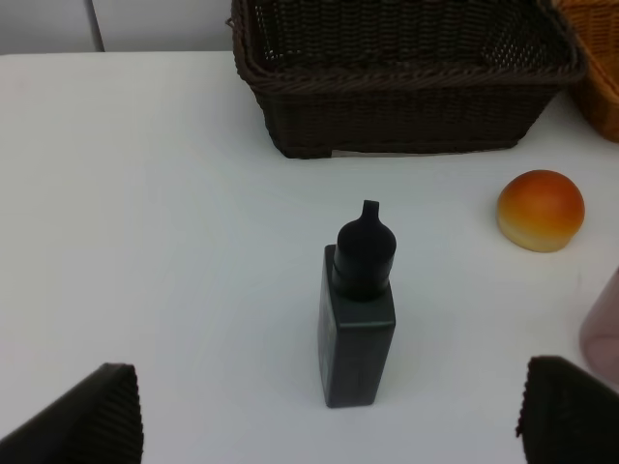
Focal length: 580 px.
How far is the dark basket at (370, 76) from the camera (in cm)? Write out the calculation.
True span ≈ 26.6 cm
Opposite edges: (244, 79), (577, 79)
Apparent span = 577 - 244 = 333 px
Distance from the camera = focal length · true span / apparent span = 580 · 26.6 / 333 = 46.3 cm
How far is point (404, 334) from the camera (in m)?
0.42
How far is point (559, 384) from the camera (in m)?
0.10
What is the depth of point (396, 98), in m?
0.47
